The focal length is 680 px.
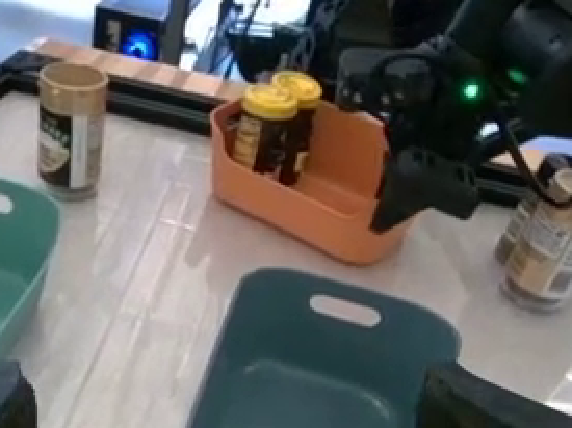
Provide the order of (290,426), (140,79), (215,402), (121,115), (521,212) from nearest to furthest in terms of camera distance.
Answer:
(215,402)
(290,426)
(521,212)
(121,115)
(140,79)

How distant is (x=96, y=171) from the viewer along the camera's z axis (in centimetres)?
61.4

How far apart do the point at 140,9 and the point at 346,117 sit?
6.034 ft

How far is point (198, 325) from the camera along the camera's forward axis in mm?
510

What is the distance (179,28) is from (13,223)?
6.170 feet

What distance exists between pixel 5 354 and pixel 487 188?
0.57 metres

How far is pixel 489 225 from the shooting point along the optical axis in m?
0.75

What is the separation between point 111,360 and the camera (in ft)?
1.50

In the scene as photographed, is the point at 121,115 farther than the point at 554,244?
Yes

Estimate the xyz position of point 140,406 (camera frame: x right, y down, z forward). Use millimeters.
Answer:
(-96, 127, 429)

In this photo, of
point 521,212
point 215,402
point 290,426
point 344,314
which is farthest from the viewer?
point 521,212

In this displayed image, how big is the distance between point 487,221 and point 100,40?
76.45 inches

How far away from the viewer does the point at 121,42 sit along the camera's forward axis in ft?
7.74

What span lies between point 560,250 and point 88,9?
349.9 centimetres

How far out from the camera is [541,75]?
40.8 centimetres

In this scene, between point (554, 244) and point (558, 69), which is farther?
point (554, 244)

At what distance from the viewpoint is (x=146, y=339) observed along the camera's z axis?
48.2 centimetres

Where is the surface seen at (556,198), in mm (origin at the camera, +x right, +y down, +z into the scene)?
(215, -10, 599)

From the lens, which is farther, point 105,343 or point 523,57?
point 105,343

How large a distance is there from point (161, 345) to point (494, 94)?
27.9 cm

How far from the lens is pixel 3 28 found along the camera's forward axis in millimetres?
3207

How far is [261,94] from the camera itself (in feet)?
2.11

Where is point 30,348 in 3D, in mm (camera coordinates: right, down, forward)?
(-179, 94, 445)
